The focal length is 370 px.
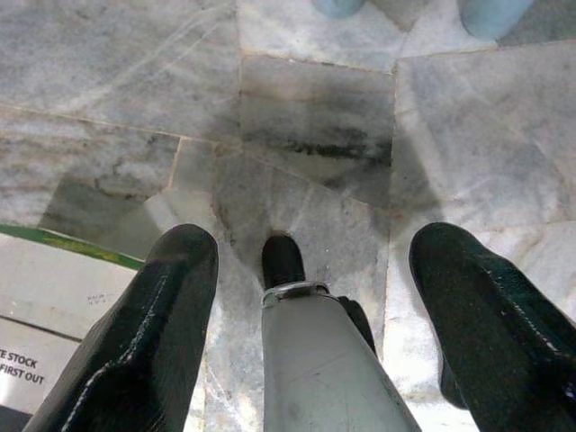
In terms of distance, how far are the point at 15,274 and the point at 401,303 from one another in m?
0.575

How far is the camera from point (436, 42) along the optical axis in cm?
64.1

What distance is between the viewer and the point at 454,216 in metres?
0.641

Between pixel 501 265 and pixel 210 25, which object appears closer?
pixel 501 265

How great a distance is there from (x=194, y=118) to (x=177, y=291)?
618 mm

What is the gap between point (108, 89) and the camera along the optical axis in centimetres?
64.2

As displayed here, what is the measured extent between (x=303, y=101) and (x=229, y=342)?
43.9 cm

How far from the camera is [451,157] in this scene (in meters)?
0.641

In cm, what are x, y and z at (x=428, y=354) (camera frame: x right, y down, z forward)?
(24.1, 24.2, 63.6)

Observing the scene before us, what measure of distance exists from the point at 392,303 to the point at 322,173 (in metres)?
0.258

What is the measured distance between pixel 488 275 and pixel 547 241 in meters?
0.706

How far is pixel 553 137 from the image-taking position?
64.2 centimetres

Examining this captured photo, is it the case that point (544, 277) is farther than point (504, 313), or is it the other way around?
point (544, 277)

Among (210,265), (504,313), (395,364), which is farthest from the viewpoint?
(395,364)

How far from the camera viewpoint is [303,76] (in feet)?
2.102

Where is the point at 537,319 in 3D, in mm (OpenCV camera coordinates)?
(42, 18, 61)

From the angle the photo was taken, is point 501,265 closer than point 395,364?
Yes

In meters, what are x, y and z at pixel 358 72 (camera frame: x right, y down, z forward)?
(0.119, -0.251, 0.641)

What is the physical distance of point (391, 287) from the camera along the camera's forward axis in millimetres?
637

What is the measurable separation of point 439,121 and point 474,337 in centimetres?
63.9

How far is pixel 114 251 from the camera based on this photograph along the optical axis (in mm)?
639

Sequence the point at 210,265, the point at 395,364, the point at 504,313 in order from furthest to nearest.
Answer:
the point at 395,364, the point at 210,265, the point at 504,313

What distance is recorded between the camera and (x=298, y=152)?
640 millimetres
